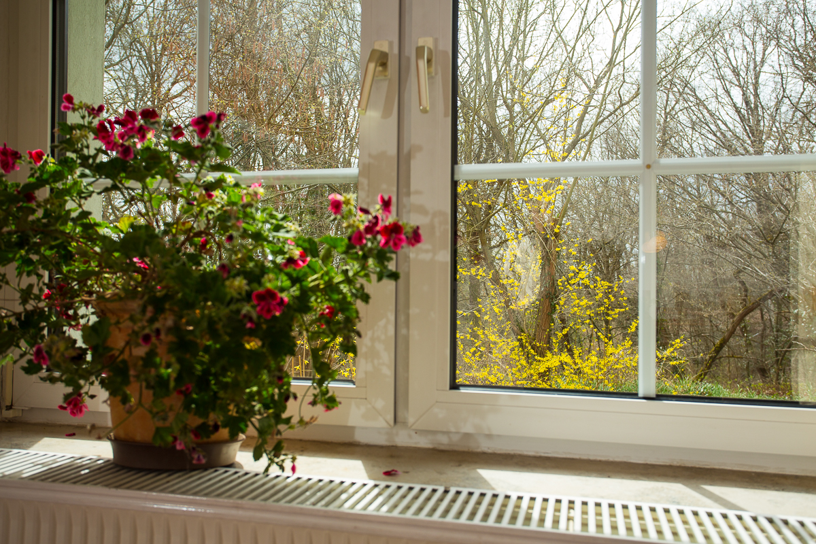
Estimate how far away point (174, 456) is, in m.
0.932
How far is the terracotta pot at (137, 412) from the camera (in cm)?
89.4
